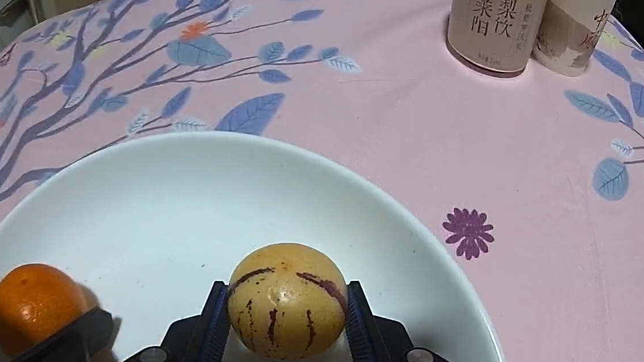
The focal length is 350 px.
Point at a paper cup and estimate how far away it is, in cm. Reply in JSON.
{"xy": [566, 46], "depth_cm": 17.7}
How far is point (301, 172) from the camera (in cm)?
14.0
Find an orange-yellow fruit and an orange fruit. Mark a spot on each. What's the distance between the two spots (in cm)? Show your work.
Orange-yellow fruit: pixel (287, 293), depth ≈ 10.3 cm
Orange fruit: pixel (36, 298), depth ≈ 11.0 cm
Gap in the image plane ≈ 10.0 cm
Depth gap = 11.0 - 10.3 = 0.7 cm
Straight-line distance = √(gap in the image plane² + depth gap²) = √(10.0² + 0.7²) = 10.0 cm
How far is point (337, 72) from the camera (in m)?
0.22
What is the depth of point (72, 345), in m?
0.10
